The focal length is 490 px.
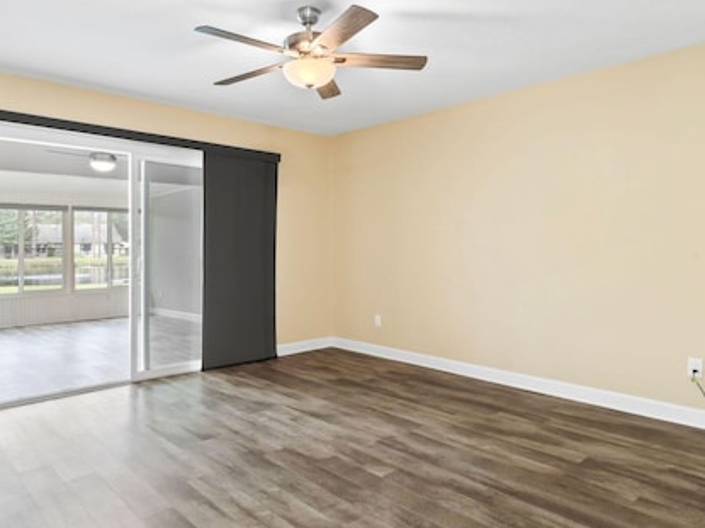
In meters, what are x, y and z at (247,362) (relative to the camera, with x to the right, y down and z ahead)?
(-1.11, 1.02, 5.10)

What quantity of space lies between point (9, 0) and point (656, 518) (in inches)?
162

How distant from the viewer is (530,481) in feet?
8.62

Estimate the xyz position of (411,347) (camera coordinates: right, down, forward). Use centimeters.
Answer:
(61, 86, 518)

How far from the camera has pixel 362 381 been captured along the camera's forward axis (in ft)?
14.8

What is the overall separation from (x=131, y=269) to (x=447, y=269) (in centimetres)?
297

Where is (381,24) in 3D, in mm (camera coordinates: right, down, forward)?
(171, -1454, 2918)

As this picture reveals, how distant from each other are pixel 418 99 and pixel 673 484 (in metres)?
3.36

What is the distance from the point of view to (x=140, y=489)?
2.42 meters

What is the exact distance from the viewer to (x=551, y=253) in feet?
13.6

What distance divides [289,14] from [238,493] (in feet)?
8.50

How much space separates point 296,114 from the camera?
4859 mm

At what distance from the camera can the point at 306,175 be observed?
5691 mm

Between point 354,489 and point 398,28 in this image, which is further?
point 398,28

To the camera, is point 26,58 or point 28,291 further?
point 28,291

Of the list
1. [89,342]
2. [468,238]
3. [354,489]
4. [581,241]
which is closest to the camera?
[354,489]

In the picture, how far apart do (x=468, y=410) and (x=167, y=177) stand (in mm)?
3419

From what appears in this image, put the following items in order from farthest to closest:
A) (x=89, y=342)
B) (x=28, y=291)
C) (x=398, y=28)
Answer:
1. (x=28, y=291)
2. (x=89, y=342)
3. (x=398, y=28)

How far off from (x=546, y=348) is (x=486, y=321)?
0.56 m

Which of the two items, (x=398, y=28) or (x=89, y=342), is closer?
(x=398, y=28)

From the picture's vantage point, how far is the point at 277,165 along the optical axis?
535cm

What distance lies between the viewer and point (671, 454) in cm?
301

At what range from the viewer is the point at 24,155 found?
571 centimetres
